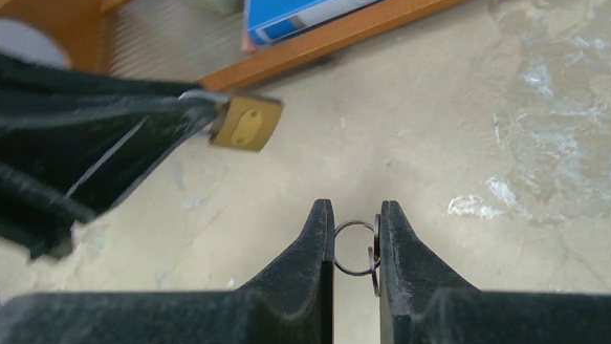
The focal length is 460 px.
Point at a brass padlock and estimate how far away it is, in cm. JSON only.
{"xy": [249, 113], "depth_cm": 24.7}
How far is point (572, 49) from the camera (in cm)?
27.2
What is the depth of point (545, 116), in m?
0.269
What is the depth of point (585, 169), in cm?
25.0
